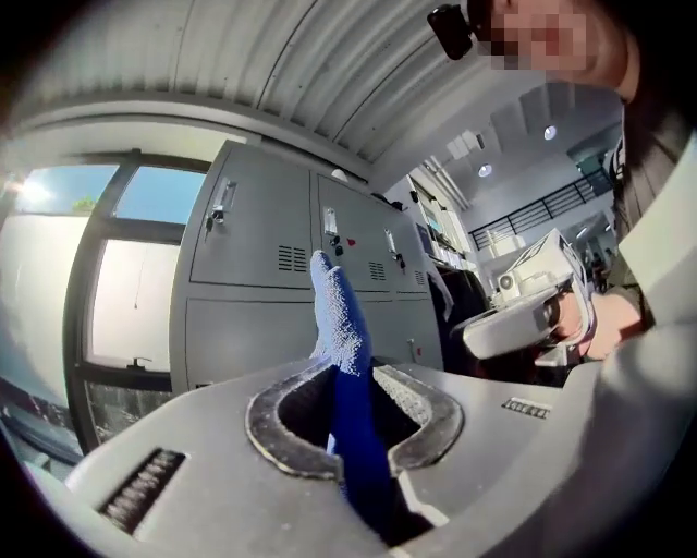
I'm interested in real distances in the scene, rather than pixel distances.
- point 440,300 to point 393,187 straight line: 63.7 inches.
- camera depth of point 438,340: 27.3 inches.
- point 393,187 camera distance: 80.2 inches.
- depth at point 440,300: 48.5 inches.
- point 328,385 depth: 3.2 inches.
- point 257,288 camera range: 12.0 inches.
